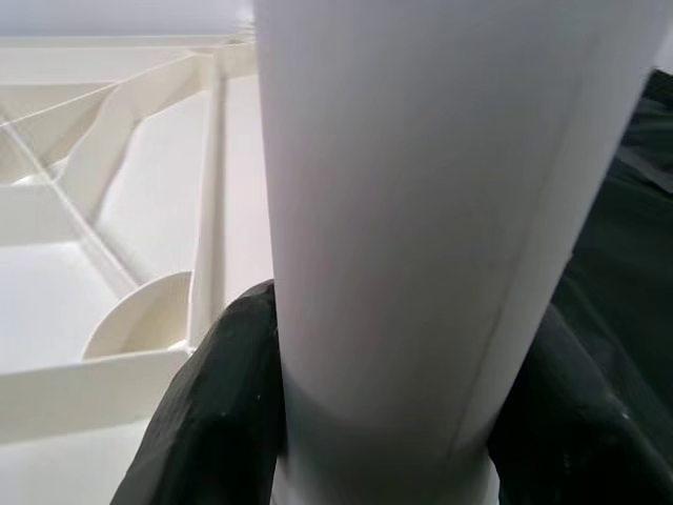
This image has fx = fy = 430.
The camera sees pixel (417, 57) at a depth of 0.047 meters.
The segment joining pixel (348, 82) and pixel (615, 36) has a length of 0.028 meters.
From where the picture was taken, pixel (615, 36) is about 0.044 meters away.
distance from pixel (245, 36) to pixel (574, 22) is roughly 0.433 meters
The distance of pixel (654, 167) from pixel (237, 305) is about 0.380 meters.
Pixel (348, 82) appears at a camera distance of 0.050 meters.
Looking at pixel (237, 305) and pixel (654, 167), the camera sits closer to pixel (237, 305).
